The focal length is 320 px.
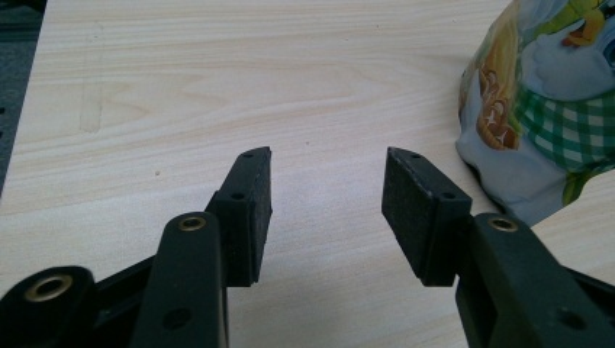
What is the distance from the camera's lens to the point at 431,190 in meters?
0.080

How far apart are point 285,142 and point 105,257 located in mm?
95

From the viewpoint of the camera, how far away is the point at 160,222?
0.137 meters

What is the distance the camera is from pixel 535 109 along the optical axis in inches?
4.81

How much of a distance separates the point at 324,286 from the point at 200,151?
8.8 cm

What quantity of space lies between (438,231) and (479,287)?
0.050 feet

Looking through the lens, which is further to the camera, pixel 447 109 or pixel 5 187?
pixel 447 109

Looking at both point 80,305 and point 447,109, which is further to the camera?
point 447,109

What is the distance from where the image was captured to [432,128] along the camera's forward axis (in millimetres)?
182

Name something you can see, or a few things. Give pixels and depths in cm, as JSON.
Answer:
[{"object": "pouch", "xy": [544, 109], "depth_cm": 11.9}]

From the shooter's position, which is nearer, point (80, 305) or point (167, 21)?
point (80, 305)

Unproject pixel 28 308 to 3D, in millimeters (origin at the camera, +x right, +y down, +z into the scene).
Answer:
(-47, 22, 52)

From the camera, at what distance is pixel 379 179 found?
160mm

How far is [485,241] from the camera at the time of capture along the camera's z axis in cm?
6.7

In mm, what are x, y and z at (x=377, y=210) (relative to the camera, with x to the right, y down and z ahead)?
(34, 17, 151)

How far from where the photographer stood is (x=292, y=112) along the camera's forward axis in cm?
17.7

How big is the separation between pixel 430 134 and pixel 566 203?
76mm

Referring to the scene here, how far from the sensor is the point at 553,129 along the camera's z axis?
11.7 centimetres
